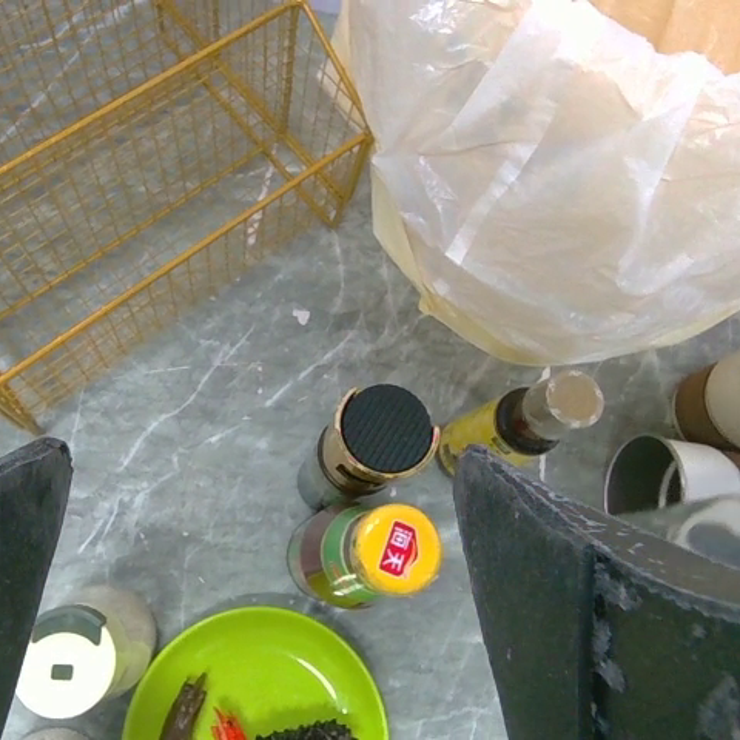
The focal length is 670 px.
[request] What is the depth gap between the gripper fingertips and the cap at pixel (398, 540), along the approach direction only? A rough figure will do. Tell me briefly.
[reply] About 26 millimetres along the axis.
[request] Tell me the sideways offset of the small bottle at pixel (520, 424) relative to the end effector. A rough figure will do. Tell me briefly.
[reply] 125 millimetres right, more or less.
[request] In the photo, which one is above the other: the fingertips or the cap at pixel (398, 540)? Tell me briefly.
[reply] The fingertips appear above the cap at pixel (398, 540) in the photo.
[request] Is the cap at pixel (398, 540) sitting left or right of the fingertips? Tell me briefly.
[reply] The cap at pixel (398, 540)? right.
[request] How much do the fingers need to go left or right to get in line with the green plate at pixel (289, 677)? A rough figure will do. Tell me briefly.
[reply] 8 millimetres right to line up with the green plate.
